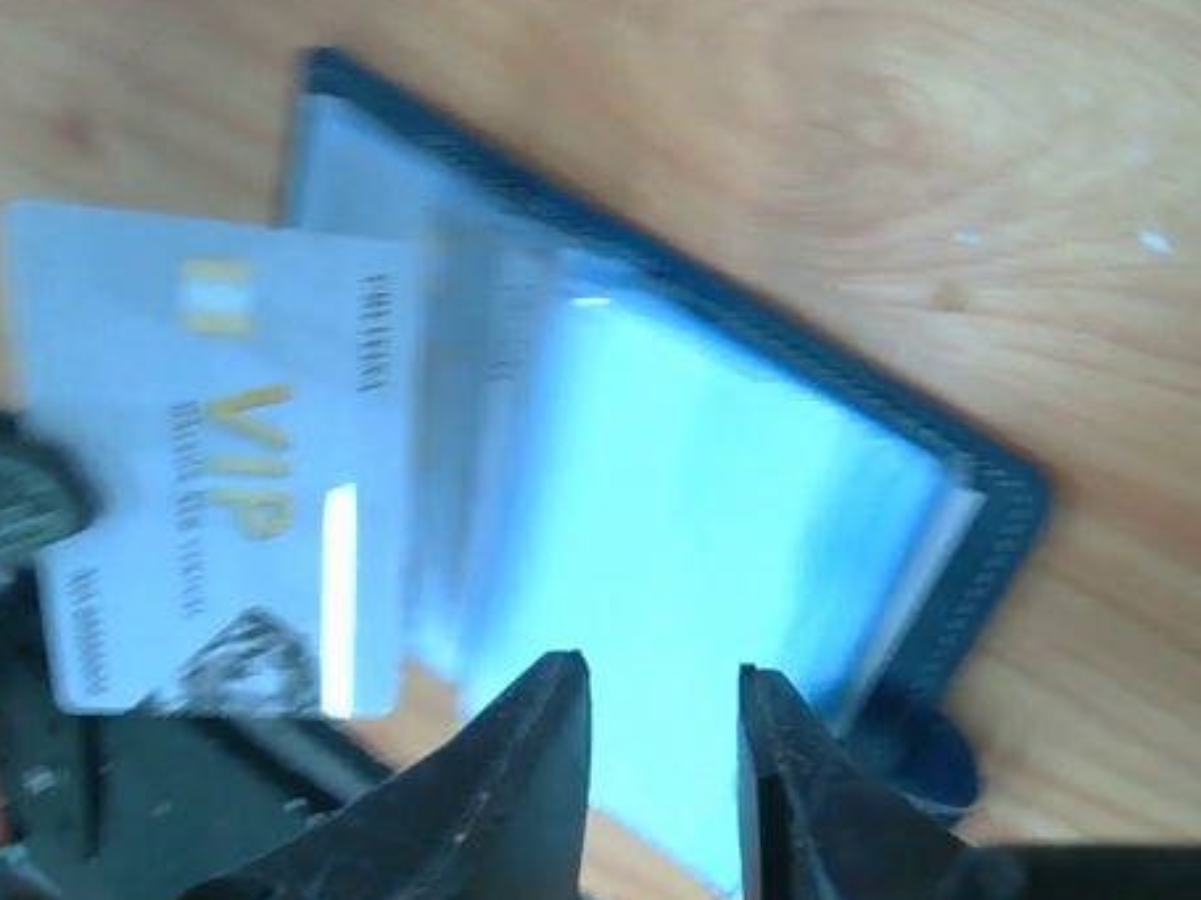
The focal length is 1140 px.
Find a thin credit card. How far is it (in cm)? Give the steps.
Location: (215, 333)
Edges: (75, 456), (407, 464)
Size in the image = sqrt((407 - 75)**2 + (464 - 456)**2) = 332 px
Real size ~ 4.7 cm
Distance from the camera = focal length * real size / size in the image = 1140 * 4.7 / 332 = 16.1 cm
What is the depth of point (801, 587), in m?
0.174
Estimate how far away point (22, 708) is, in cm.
35.4
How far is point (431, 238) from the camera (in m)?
0.194
